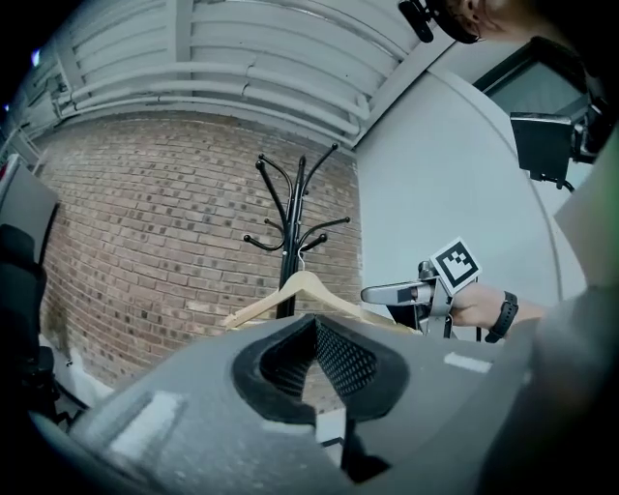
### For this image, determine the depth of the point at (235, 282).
approximately 705 millimeters

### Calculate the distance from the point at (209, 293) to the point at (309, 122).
approximately 1402 millimeters

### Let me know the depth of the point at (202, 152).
approximately 769 millimeters

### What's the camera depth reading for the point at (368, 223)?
approximately 1065 millimeters

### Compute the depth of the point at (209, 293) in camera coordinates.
approximately 640 millimeters

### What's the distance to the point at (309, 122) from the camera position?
approximately 987 millimeters

